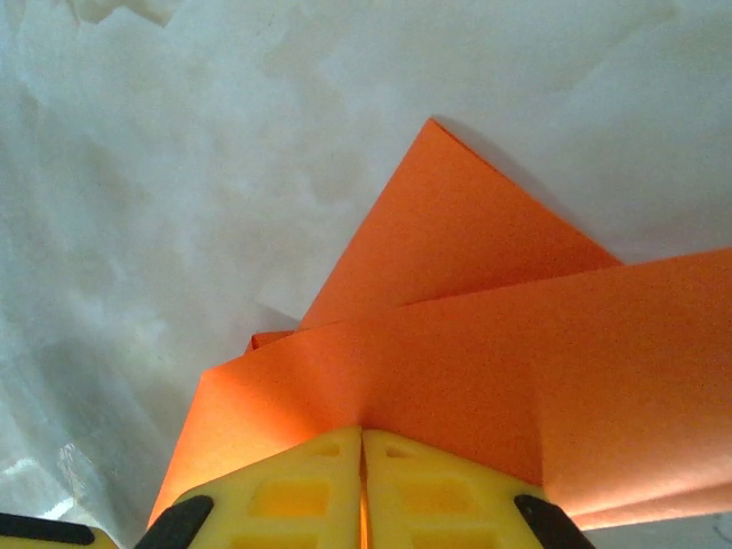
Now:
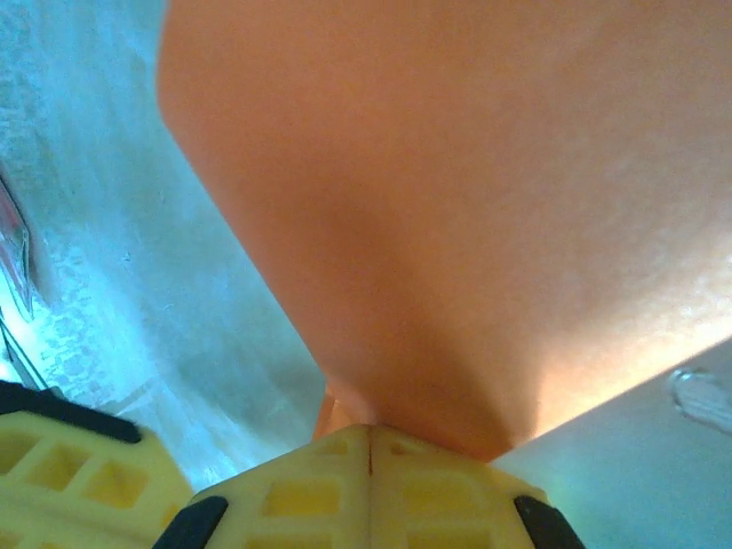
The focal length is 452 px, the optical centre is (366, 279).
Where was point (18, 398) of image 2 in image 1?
out of view
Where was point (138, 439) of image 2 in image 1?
moved
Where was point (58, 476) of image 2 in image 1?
out of view
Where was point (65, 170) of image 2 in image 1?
out of view
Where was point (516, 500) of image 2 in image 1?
on the gripper
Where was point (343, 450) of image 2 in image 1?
on the gripper
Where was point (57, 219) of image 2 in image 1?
out of view
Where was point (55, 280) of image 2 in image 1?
out of view
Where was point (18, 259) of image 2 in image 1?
out of view
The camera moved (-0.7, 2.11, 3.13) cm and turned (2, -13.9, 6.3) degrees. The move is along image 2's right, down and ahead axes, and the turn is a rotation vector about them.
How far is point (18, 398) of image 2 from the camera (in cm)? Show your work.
In image 1: out of view, so can't triangulate
Estimated depth ≈ 10.0 cm
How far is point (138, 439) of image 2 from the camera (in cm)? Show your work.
In image 1: it moved, so can't triangulate
Estimated depth ≈ 10.0 cm
